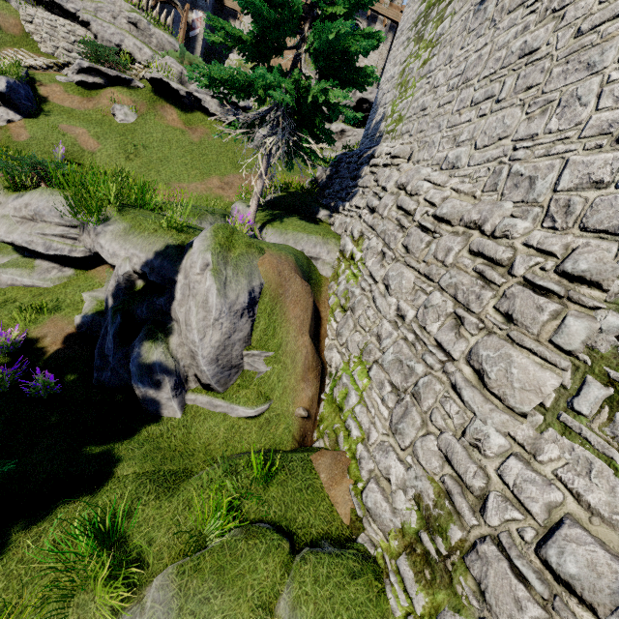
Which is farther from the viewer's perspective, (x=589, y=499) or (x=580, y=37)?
(x=580, y=37)

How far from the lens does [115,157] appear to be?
46.6ft

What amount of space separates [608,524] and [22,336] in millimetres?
8877

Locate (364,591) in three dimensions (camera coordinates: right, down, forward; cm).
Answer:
(63, 328, 360)

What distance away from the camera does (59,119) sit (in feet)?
46.3

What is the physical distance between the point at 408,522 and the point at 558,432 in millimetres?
2047

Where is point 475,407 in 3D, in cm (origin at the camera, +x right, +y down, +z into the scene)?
(191, 113, 356)

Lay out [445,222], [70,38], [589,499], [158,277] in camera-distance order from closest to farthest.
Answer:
[589,499]
[445,222]
[158,277]
[70,38]

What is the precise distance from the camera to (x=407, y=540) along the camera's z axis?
12.5ft

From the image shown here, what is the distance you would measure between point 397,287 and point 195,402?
4.36 m

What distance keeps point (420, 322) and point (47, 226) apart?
28.7 ft

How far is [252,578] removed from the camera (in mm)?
3529

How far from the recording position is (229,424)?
5844 mm

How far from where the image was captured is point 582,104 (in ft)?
11.9

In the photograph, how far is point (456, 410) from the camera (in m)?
3.78

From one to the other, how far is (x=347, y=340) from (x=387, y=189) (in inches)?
151

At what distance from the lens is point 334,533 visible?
4.35 meters

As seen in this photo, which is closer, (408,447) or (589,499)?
(589,499)

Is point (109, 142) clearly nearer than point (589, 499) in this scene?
No

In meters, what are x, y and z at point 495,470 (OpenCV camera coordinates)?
(1.90, 1.65, 3.16)

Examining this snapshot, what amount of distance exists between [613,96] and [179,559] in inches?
287

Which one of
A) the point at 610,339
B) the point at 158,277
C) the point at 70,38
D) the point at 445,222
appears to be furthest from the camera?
the point at 70,38

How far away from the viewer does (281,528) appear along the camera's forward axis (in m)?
4.25
